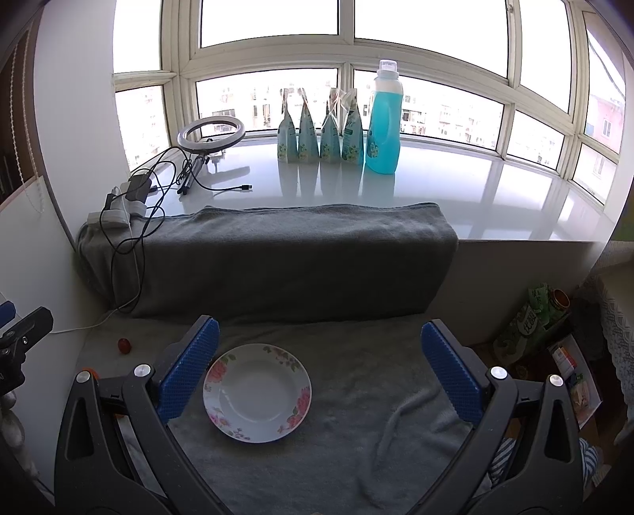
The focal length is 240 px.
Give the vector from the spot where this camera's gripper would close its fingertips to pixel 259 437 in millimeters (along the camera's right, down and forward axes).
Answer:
(-88, 239, 141)

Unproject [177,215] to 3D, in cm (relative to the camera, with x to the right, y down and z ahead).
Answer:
(-28.8, -7.1, 43.5)

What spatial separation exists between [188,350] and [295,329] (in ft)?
1.293

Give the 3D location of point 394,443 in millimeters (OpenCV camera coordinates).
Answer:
(117, 299, 274)

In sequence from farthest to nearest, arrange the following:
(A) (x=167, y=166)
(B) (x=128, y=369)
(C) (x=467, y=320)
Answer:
1. (A) (x=167, y=166)
2. (C) (x=467, y=320)
3. (B) (x=128, y=369)

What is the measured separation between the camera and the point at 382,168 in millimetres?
610

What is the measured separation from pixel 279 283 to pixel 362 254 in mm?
154

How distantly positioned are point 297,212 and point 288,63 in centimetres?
75.3

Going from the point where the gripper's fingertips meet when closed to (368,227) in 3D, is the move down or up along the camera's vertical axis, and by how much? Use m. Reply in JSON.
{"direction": "up", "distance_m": 0.073}

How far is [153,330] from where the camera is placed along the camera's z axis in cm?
42.7

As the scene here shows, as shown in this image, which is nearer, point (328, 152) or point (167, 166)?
point (328, 152)

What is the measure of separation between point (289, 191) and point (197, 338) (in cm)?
46.4

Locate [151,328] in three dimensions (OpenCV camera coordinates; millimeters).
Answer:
(-375, 175, 430)

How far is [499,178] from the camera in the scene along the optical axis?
704 millimetres

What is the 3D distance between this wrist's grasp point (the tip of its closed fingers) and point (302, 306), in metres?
0.338

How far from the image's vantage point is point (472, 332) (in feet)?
1.904

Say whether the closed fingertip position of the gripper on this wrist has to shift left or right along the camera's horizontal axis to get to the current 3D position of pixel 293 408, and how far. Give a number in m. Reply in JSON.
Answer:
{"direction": "left", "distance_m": 0.041}

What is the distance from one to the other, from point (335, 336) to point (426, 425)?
241 mm

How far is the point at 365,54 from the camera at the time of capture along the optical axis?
724mm

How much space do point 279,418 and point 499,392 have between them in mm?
355

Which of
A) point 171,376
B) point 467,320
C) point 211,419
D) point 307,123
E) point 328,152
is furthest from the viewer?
point 328,152

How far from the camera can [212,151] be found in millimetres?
680

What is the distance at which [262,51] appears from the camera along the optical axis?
708 millimetres

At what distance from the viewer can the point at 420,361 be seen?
39.2 cm

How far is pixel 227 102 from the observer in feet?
2.944

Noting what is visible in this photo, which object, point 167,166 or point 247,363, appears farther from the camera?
point 167,166

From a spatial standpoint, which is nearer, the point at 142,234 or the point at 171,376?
the point at 171,376
